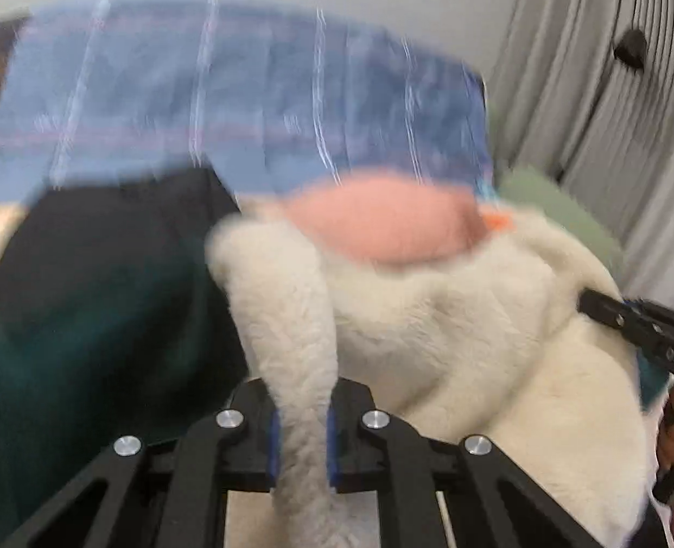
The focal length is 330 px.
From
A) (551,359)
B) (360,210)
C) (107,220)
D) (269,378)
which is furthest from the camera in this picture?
(360,210)

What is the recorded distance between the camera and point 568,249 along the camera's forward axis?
0.217 metres

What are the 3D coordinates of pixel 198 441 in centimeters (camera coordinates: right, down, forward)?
(-3.1, 3.9, 6.5)

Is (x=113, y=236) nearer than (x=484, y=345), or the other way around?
(x=484, y=345)

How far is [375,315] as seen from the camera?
14.0 cm

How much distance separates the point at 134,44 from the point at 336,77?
544mm

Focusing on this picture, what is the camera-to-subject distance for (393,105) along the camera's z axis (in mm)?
891

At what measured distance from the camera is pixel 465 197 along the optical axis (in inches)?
11.34

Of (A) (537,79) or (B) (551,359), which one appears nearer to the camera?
(B) (551,359)

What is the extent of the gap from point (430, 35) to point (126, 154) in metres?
1.131

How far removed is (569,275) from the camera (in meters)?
0.211

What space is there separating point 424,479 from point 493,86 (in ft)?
5.493

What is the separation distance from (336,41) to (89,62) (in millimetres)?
667

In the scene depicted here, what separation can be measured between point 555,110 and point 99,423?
1537 millimetres

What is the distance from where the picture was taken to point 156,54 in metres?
0.580

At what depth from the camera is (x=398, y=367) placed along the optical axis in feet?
0.451

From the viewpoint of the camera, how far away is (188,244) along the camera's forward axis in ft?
0.689

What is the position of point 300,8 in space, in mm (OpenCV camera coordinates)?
(-85, -814, 779)

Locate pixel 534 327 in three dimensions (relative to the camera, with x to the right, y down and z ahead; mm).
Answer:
(120, 32, 174)

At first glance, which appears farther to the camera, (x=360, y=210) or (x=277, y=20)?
(x=277, y=20)

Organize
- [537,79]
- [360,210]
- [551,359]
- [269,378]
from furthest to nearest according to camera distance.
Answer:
[537,79]
[360,210]
[551,359]
[269,378]

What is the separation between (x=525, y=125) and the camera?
3.881 feet

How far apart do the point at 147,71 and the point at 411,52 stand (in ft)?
2.601
